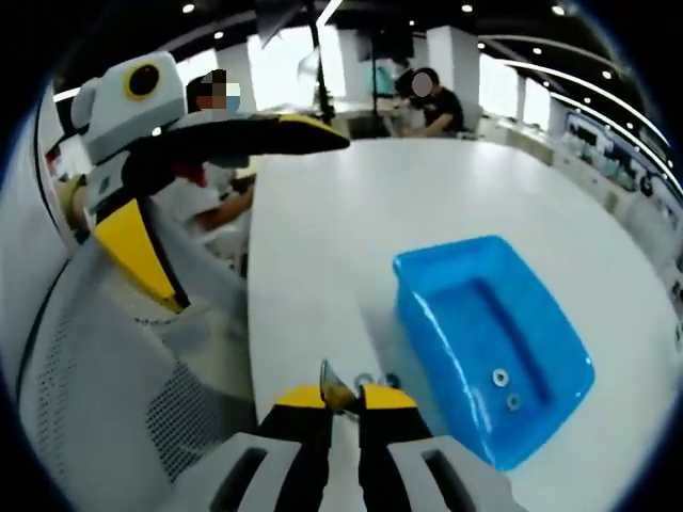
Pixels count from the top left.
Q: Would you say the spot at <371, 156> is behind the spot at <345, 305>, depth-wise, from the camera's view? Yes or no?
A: Yes
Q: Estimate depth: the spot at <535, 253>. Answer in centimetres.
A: 23.6
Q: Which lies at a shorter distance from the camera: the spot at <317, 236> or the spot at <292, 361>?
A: spot at <292, 361>
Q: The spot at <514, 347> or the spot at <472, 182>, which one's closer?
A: spot at <514, 347>
